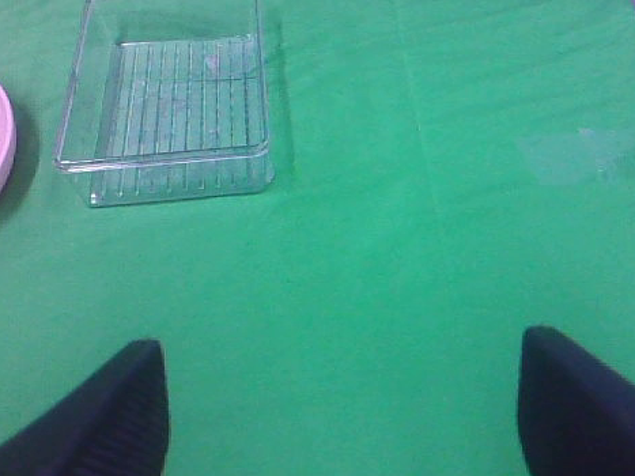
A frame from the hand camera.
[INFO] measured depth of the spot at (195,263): 0.43 meters
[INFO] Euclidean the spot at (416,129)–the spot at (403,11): 0.15 meters
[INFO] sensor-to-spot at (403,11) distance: 0.58 meters
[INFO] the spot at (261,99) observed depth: 0.47 meters
